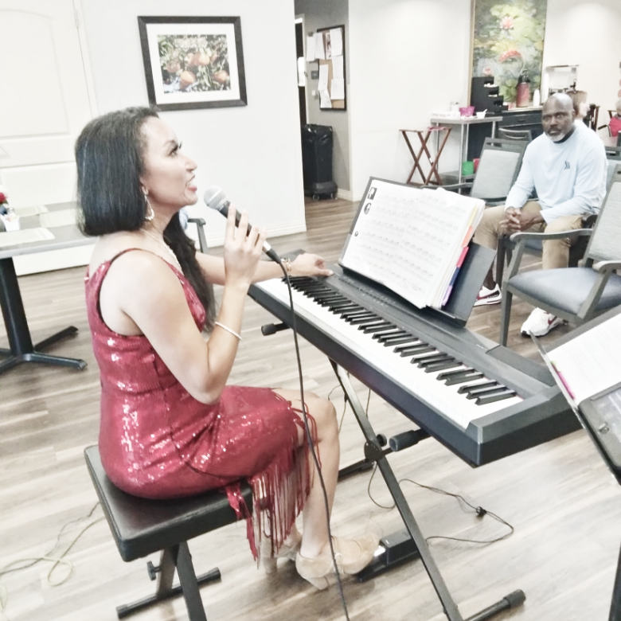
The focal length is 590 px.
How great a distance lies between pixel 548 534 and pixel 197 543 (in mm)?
1096

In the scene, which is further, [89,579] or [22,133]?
[22,133]

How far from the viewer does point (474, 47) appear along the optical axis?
7.21 meters

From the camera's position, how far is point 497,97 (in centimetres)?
711

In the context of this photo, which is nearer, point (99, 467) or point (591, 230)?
point (99, 467)

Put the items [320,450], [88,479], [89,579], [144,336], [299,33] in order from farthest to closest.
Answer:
[299,33], [88,479], [89,579], [320,450], [144,336]

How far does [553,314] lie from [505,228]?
1.06 m

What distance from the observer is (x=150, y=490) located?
1255 mm

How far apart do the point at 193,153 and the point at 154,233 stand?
3.95m

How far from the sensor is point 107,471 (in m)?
1.32

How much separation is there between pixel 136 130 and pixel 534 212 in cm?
285

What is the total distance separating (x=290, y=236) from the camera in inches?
220

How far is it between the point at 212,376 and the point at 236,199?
4356mm

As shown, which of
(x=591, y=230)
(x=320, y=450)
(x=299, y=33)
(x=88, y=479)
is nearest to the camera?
(x=320, y=450)

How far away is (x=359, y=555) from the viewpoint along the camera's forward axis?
1668 millimetres

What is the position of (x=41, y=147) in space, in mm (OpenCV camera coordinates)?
(-2028, -1229, 4480)

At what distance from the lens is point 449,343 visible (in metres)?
1.35

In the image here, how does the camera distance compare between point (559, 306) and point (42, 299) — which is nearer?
point (559, 306)

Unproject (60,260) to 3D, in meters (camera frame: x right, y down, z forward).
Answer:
(-2.04, -0.40, 4.83)

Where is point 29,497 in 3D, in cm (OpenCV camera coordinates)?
(-101, 67, 213)

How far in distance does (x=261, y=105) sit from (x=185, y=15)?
3.04 ft

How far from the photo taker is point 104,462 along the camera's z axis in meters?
1.34

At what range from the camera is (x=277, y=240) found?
18.1ft
